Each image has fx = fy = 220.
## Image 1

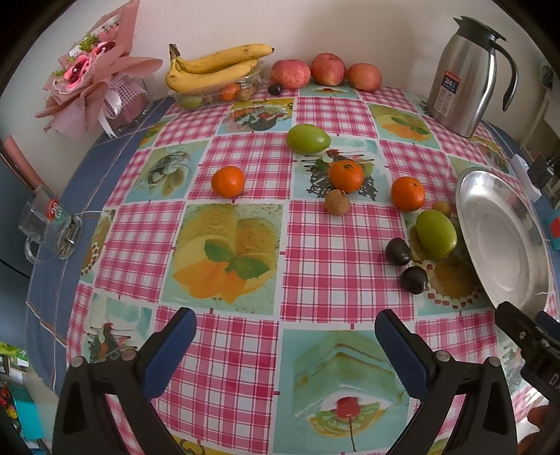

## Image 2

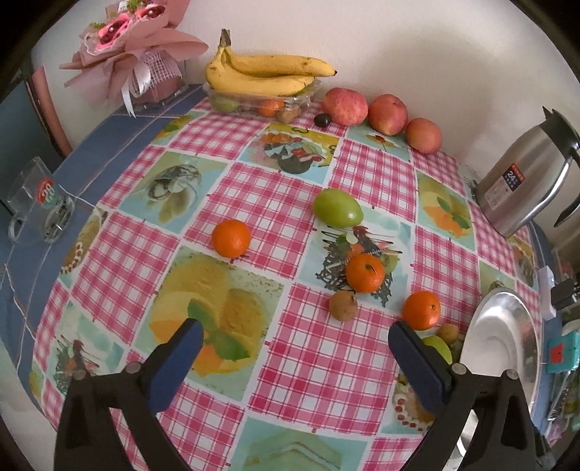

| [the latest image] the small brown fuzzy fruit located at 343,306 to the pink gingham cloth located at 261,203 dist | 14.0 centimetres |
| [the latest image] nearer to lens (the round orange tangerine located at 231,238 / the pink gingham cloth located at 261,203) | the round orange tangerine |
